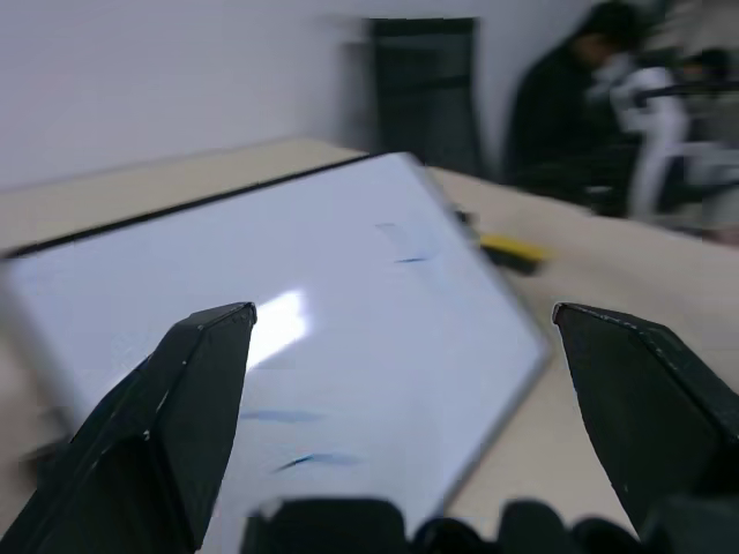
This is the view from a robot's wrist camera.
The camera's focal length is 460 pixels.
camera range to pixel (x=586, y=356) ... 9.2 centimetres
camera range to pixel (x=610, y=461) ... 8.2 centimetres
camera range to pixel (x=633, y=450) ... 7.6 centimetres
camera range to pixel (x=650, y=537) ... 5.2 centimetres
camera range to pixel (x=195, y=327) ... 7.8 centimetres
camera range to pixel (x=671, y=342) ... 7.5 centimetres
